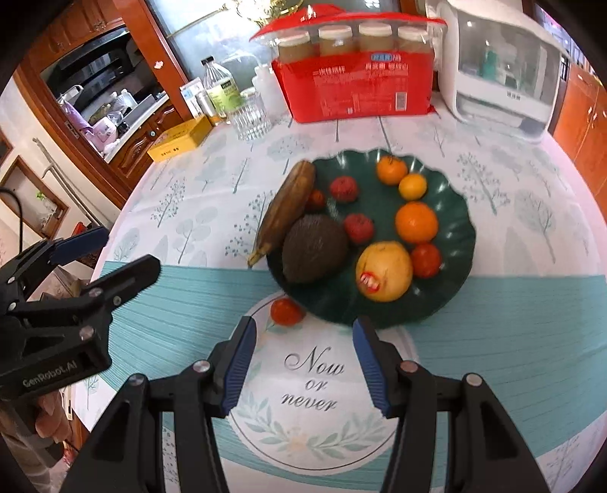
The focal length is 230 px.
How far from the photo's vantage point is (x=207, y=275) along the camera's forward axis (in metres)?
0.289

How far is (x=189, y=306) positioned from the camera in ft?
0.898

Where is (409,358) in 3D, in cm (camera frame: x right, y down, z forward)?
(9.9, 9.2, 18.9)

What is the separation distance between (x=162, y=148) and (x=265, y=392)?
0.621 meters

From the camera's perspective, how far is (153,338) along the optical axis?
0.865ft

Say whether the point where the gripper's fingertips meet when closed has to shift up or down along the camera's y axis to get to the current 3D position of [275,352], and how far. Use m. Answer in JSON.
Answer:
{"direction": "down", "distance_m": 0.057}

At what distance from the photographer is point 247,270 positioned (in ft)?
0.908

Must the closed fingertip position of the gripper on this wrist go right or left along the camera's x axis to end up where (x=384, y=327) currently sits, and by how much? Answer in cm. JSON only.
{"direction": "right", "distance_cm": 6.8}

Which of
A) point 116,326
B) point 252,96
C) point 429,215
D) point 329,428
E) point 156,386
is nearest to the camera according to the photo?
point 156,386

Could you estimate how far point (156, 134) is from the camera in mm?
1196

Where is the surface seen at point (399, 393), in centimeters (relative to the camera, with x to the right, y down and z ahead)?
(3.3, 4.7, 6.7)

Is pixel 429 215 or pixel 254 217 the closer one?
pixel 429 215

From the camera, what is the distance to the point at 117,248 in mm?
390

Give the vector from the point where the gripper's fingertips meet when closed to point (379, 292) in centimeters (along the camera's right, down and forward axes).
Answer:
(6.2, -1.0, 5.6)

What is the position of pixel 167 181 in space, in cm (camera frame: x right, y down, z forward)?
(-31.7, -18.4, 44.6)

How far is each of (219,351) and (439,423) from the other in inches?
8.22

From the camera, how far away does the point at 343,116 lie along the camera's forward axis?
382 mm

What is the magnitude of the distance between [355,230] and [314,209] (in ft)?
0.227

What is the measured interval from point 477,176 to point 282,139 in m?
0.350

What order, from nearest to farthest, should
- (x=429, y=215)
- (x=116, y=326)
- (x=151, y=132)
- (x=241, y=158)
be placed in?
(x=429, y=215) < (x=116, y=326) < (x=241, y=158) < (x=151, y=132)

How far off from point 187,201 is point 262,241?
0.815 ft

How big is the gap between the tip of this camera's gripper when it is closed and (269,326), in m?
0.121

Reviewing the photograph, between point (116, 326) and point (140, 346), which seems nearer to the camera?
point (140, 346)

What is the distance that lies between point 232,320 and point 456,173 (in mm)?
366

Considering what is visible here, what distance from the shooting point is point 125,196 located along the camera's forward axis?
1002mm

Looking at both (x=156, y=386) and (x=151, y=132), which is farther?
(x=151, y=132)

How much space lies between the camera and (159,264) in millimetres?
121
